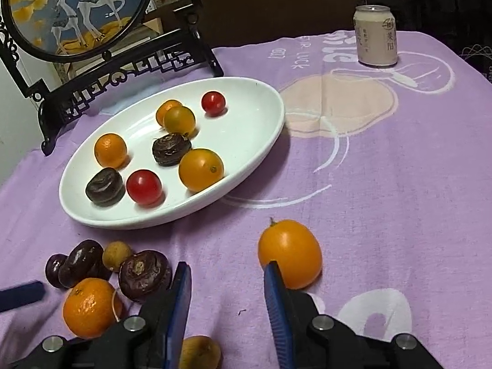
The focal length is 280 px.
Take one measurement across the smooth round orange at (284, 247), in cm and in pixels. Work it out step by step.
Real size ≈ 4.0 cm
Edges: (264, 230), (318, 275)
Size in the image = √((318 - 264)² + (275 - 230)²) = 70 px
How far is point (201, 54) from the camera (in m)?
0.499
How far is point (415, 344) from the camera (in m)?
0.063
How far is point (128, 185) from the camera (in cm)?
23.3
